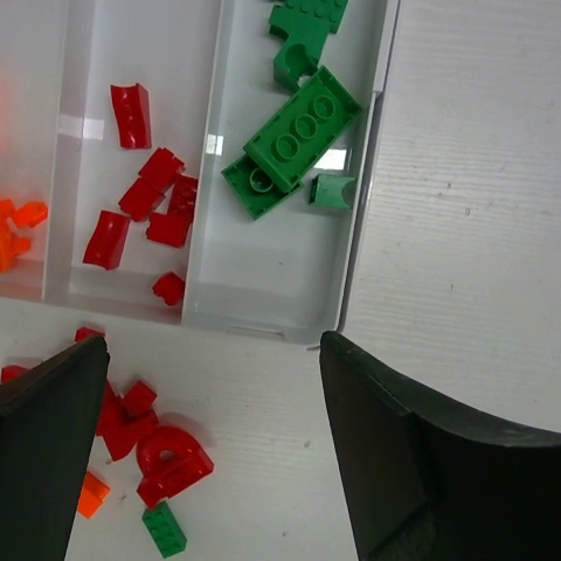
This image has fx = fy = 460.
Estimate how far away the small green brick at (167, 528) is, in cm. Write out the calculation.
Real size ≈ 1.8 cm
Edges: (152, 537), (178, 523)
Size in the image = √((178 − 152)² + (537 − 523)²) = 30 px
Distance = focal length × real size ÷ size in the image = 460 × 1.8 ÷ 30 = 27.6 cm
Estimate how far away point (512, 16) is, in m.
0.251
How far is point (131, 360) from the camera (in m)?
0.293
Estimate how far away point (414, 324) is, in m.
0.276
